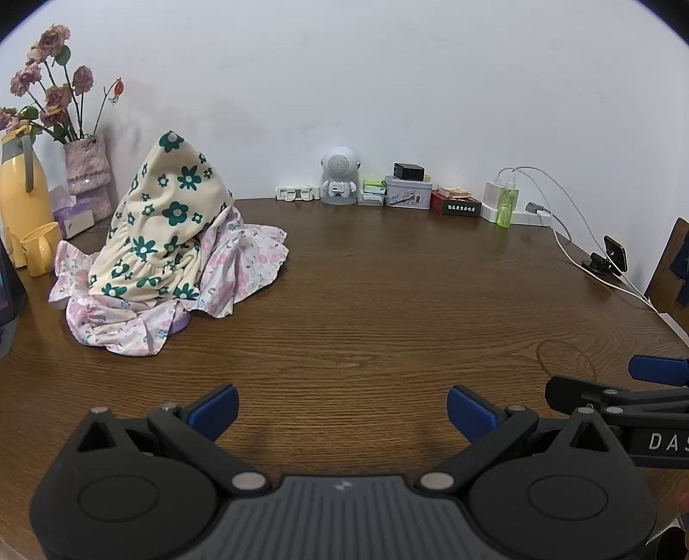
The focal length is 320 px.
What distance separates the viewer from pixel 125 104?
0.573 metres

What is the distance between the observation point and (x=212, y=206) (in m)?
0.335

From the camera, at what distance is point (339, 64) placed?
23.00 inches

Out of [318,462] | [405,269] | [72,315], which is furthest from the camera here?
[405,269]

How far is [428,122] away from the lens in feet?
2.160

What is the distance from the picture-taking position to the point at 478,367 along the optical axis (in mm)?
270

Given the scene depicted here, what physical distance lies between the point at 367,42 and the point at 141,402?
791 mm

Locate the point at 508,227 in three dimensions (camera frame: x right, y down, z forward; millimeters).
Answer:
(368, -178, 648)

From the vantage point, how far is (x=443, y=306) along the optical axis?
0.356m

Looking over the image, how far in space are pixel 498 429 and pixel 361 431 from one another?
148mm

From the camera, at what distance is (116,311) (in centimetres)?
26.1

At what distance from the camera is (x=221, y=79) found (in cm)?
58.3

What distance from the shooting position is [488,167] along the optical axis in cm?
70.9

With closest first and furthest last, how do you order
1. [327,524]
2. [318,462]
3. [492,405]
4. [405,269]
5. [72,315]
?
[327,524], [492,405], [318,462], [72,315], [405,269]

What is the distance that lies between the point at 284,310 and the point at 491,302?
0.245 metres

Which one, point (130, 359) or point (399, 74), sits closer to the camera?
point (130, 359)

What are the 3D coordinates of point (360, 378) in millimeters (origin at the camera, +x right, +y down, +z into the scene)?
(12, 58, 258)

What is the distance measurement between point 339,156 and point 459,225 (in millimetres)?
292

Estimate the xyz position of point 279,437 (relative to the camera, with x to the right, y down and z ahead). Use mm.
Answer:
(-45, 89, 205)

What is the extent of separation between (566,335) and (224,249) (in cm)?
40.4

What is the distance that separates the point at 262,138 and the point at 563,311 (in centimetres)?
70.1

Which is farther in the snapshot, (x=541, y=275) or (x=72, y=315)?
(x=541, y=275)
